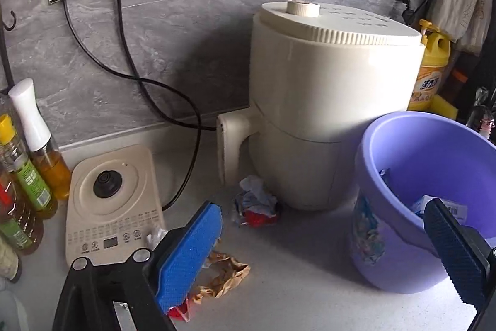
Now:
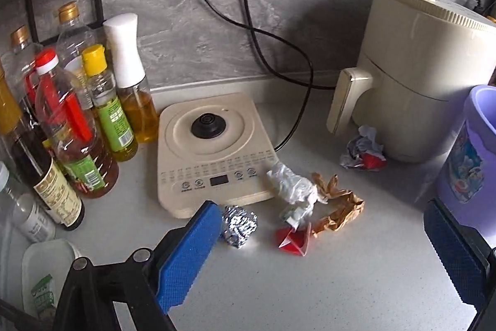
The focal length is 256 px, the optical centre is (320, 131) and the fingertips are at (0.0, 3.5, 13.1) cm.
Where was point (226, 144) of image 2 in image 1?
[119, 203]
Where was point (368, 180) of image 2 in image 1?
[263, 236]
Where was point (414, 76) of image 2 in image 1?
[293, 117]
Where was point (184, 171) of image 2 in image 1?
[84, 232]
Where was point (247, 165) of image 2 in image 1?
[134, 227]
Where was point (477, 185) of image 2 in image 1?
[379, 249]
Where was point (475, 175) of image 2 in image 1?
[374, 238]
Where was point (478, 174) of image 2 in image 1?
[377, 237]
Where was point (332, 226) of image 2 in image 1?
[210, 294]
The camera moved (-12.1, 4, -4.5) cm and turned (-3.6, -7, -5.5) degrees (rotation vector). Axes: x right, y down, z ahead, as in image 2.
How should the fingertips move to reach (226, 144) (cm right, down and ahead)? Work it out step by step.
In image 1: (119, 203)
Lens distortion: too large to triangulate
Estimated depth: about 35.1 cm
Right of the camera: about -13.7 cm
Down from the camera: about 1.8 cm
Offset = (right, down, depth) - fingertips = (-13.7, 1.8, 35.1) - (0.0, 3.5, 13.1) = (-13.7, -1.7, 22.0) cm
Between the fingers? no
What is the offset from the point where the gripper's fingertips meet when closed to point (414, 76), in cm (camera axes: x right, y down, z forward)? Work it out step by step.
In image 1: (293, 117)
Lens distortion: too large to triangulate
Estimated depth: about 31.8 cm
Right of the camera: about 12.5 cm
Down from the camera: about -7.3 cm
Offset = (right, down, depth) - fingertips = (12.5, -7.3, 31.8) - (0.0, 3.5, 13.1) = (12.5, -10.8, 18.7) cm
Between the fingers? no
